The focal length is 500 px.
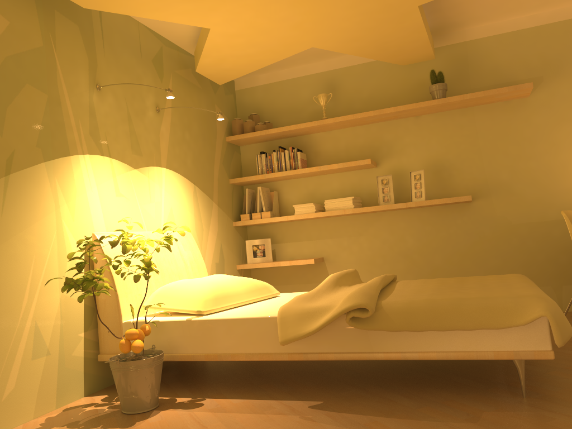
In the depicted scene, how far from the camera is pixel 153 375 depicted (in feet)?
7.69

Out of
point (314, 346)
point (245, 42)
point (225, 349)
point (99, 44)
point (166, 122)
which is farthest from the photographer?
point (166, 122)

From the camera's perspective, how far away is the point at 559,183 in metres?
3.93

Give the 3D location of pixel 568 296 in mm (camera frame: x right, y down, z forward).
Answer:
(2220, 642, 3888)

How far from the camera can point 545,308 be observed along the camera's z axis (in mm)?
1926

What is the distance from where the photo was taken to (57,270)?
8.55ft

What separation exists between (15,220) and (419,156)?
3.17 metres

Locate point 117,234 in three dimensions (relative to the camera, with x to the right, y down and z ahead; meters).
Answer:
(-1.01, 0.12, 2.98)

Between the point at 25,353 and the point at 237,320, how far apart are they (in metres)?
1.02

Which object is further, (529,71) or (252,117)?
(252,117)

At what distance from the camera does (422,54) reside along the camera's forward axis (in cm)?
401

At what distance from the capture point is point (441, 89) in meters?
4.03

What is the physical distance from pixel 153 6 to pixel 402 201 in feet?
8.44

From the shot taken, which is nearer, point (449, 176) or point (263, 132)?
point (449, 176)

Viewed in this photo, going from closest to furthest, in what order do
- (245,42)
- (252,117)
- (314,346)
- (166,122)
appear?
(314,346) < (245,42) < (166,122) < (252,117)

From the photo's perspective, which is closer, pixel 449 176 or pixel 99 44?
pixel 99 44

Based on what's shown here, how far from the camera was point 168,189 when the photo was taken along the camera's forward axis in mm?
3658

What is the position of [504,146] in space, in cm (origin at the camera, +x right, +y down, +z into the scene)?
(180, -56, 408)

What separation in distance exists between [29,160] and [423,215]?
3.07m

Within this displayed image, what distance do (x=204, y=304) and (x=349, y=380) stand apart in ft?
2.83

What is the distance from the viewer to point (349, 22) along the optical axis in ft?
10.8

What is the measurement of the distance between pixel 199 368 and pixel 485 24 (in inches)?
139

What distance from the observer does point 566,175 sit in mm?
3915
